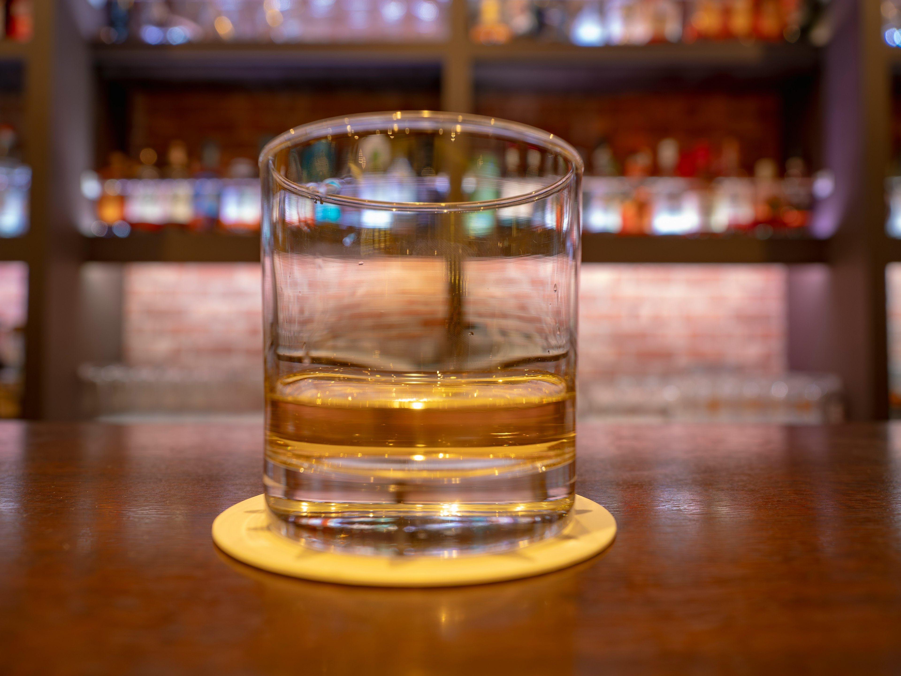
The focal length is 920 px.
Operator: The clear glass tumbler — how wide is it in reality? [mm]
Robot: 76 millimeters
Operator: Determine the length of the cream colored coaster at [407, 570]. [mm]
Robot: 91 millimeters
Operator: Tell me which is bigger: the clear glass tumbler or the glass rim.
Robot: The clear glass tumbler
Operator: The cream colored coaster at [407, 570] is how far from the camera? [mm]
Robot: 209 millimeters
Operator: From where this photo was taken, how far away is the clear glass tumbler? [mm]
Robot: 230 millimeters
